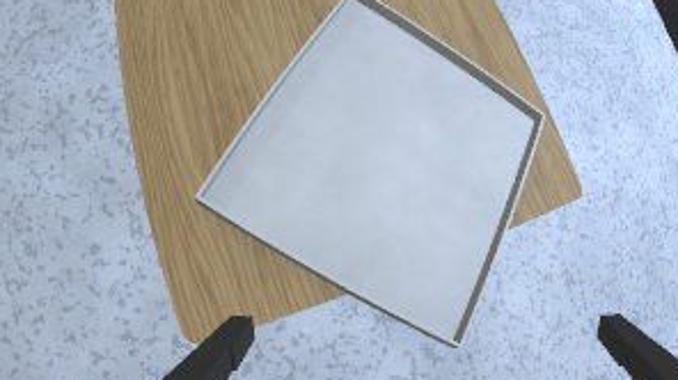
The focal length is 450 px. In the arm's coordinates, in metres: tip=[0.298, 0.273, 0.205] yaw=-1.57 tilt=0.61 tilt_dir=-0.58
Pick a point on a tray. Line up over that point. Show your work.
Tray: at (383, 168)
Spot straight below the gripper: (305, 325)
Offset right in the picture: about 0.058 m
Offset up in the picture: about 0.132 m
Picture right, in the arm's axes = (cos(yaw), sin(yaw)) = (cos(-1.57), sin(-1.57)) = (0.001, -1.000)
Picture up, in the arm's axes = (-sin(yaw), cos(yaw)) = (1.000, 0.001)
Move = offset right * picture right + offset up * picture up = 0.058 * (0.001, -1.000) + 0.132 * (1.000, 0.001) = (0.132, -0.058) m
Target = tip + move = (0.298, 0.273) + (0.132, -0.058) = (0.430, 0.215) m
Length of the move = sqrt(0.132^2 + (-0.058)^2) = 0.144 m
Lined up to begin with (within 0.02 m)? 0.144 >= 0.02, so no
